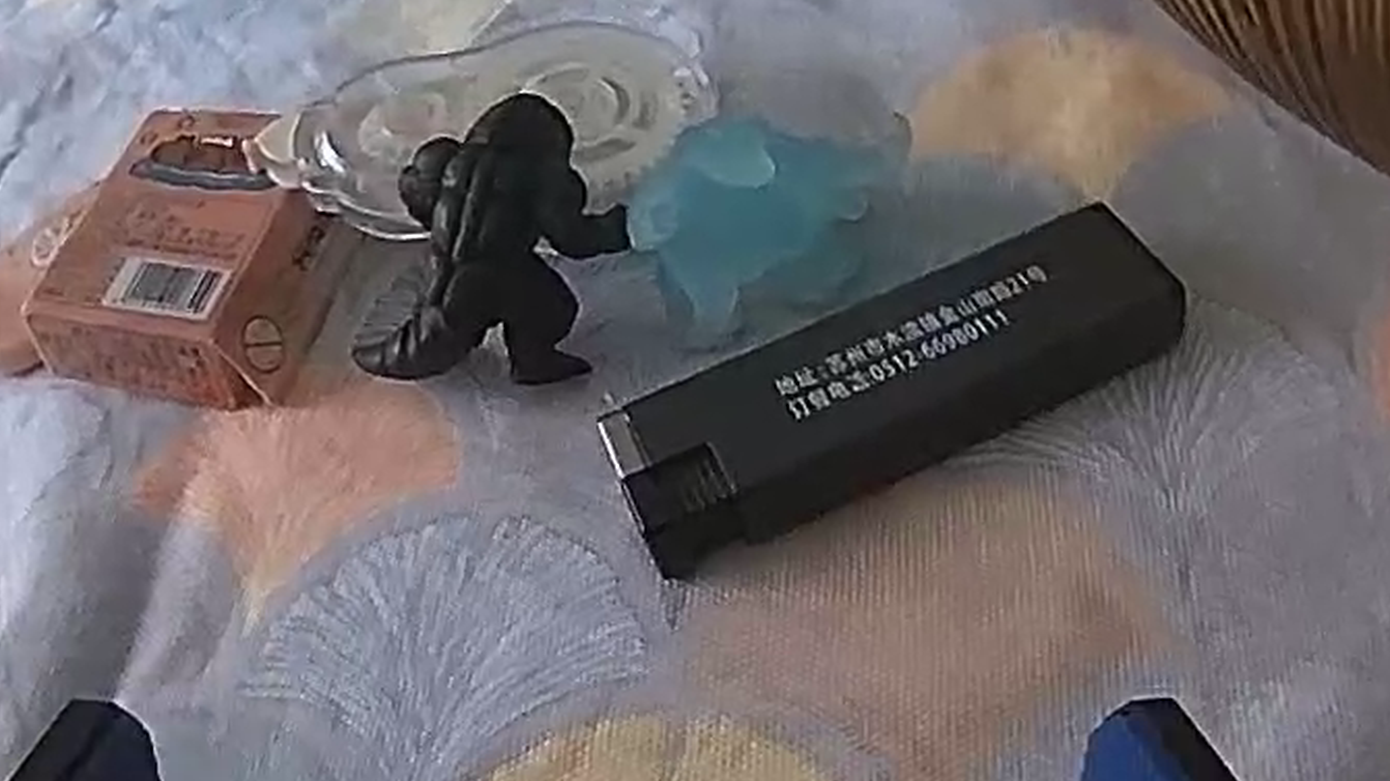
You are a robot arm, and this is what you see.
Question: If the gripper ignored the item closer to the image's bottom edge, which of the blue translucent toy or the black lighter would it pick?
Answer: the blue translucent toy

Question: Looking from the bottom of the picture upward, is the black lighter seen later than the blue translucent toy?
Answer: no

